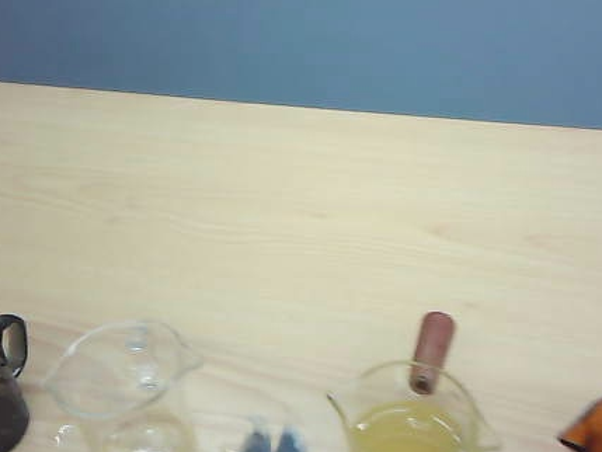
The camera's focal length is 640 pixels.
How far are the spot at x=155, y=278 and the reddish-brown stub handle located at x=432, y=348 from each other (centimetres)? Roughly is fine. 22cm.
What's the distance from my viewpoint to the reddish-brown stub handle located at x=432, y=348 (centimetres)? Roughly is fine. 32cm.
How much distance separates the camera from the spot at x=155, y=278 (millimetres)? 456mm.
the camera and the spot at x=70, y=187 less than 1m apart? Yep.
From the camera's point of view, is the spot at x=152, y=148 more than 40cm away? Yep.
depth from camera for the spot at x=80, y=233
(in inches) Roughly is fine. 20in.
